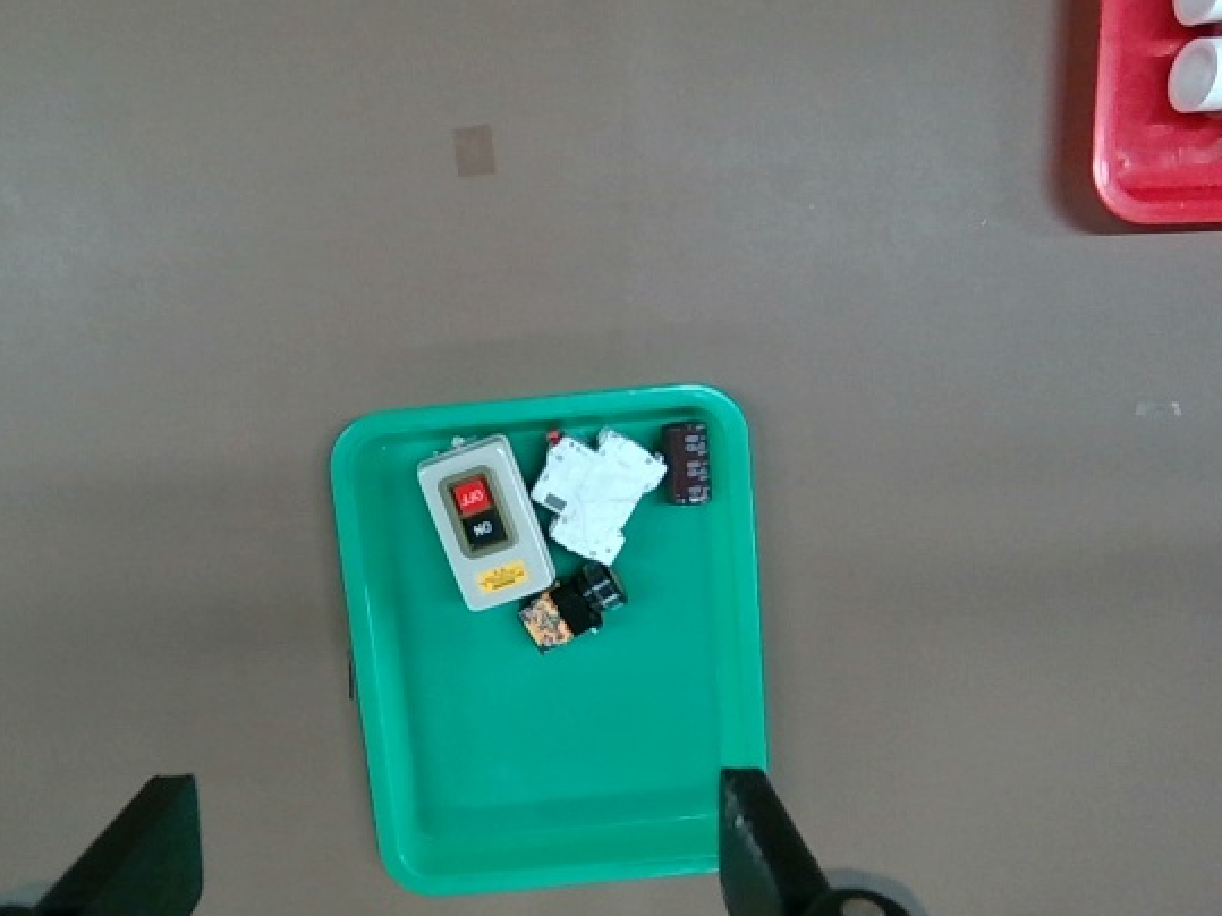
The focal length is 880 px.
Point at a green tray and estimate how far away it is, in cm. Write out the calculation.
Position in the image: (529, 769)
Opposite edges: (535, 397), (578, 880)
Apparent span = √((578 - 535)² + (880 - 397)²) = 485 px
Physical span ≈ 32.9 cm
Depth = focal length × physical span / apparent span = 880 × 32.9 / 485 = 59.7 cm
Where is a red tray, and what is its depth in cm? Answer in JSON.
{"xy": [1164, 164], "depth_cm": 55.2}
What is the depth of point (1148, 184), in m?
0.554
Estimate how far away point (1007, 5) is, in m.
0.537
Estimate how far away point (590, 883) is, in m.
0.595
